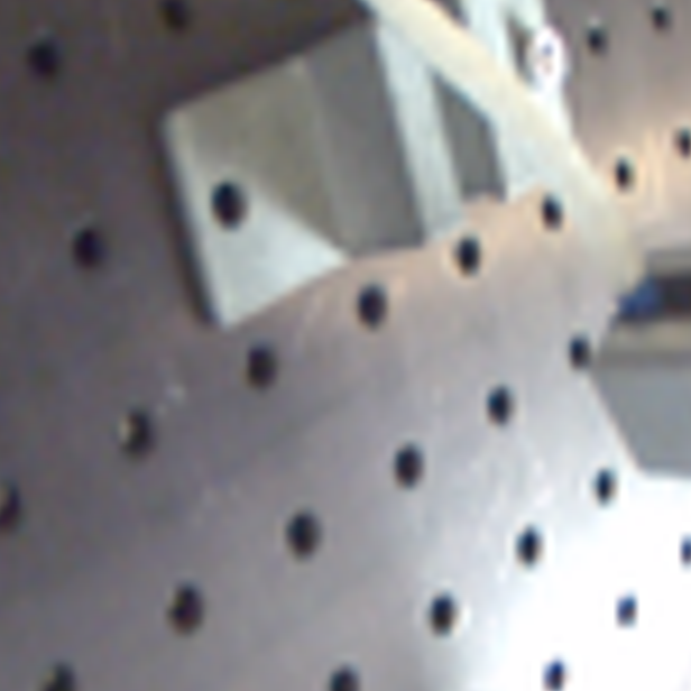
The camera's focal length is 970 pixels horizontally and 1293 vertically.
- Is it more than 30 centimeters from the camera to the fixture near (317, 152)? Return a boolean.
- False
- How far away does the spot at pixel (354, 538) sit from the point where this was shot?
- Depth: 17.6 centimeters.
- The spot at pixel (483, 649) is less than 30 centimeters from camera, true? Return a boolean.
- True
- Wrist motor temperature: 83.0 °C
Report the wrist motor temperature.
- 83.0 °C
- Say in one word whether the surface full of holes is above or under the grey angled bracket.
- Under
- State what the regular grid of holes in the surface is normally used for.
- Bolting or locating parts
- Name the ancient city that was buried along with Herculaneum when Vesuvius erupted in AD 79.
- Pompeii
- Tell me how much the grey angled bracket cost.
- I can't tell its price from a photo.
